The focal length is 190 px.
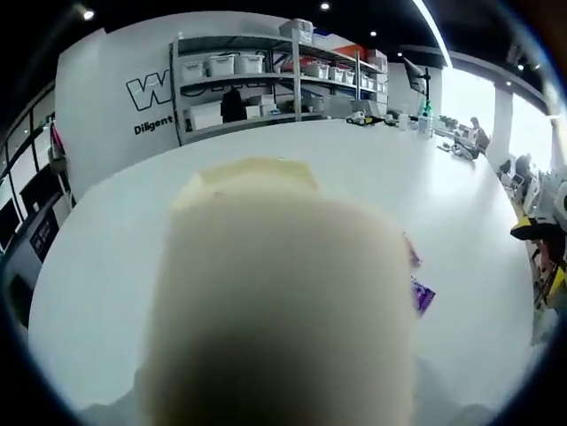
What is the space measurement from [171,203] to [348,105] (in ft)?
10.250

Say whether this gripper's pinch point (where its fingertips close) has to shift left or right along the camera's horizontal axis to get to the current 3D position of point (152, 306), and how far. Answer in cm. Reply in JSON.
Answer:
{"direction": "left", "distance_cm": 12.5}

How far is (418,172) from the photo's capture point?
0.364 m

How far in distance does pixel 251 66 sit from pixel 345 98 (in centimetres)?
173.8

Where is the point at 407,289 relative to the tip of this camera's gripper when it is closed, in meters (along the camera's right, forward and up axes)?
(0.109, 0.006, -0.017)

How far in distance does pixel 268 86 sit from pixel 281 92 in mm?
225

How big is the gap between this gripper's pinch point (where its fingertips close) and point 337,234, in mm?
110

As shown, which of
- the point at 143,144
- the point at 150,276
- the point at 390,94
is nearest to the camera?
the point at 150,276

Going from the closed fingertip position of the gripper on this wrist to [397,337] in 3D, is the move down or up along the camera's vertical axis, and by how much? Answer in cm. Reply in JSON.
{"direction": "down", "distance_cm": 4.7}

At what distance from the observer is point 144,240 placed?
8.09 inches

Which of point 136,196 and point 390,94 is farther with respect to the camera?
point 390,94

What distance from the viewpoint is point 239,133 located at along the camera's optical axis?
0.815 m

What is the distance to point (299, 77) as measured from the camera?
1901mm

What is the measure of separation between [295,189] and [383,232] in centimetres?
14.2

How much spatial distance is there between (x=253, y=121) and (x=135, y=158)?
5.073 ft

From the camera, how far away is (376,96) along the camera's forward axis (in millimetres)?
3393

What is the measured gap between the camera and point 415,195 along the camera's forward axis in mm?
272

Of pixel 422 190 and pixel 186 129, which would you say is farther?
pixel 186 129

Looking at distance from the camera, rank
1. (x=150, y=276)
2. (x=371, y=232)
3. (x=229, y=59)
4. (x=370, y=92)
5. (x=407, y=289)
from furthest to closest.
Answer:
(x=370, y=92) → (x=229, y=59) → (x=371, y=232) → (x=150, y=276) → (x=407, y=289)

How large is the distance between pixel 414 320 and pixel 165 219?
332mm

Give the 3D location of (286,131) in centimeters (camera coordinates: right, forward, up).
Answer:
(-0.5, 76.5, 35.5)

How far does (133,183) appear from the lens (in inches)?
16.04

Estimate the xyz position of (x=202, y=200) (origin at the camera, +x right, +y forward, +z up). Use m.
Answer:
(-0.129, 0.262, 0.020)

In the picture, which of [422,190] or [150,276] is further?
[422,190]

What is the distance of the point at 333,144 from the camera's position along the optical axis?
21.77 inches

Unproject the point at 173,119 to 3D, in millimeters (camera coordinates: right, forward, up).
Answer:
(-1409, 1777, 1153)

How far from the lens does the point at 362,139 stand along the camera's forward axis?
629mm
